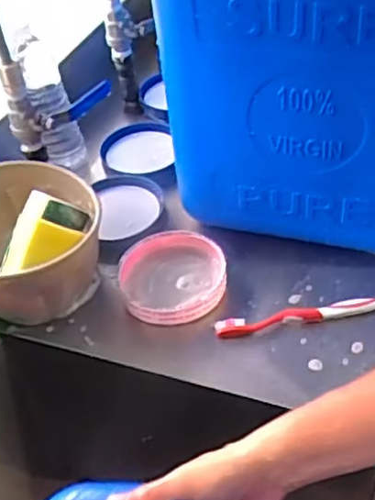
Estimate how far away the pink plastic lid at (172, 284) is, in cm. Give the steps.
Edges: (117, 276), (227, 276)
Physical size: about 12.4 cm
Size in the image = 227 - 117 = 110 px
Focal length: about 640 px
Depth = focal length * physical size / size in the image = 640 * 12.4 / 110 = 72.1 cm
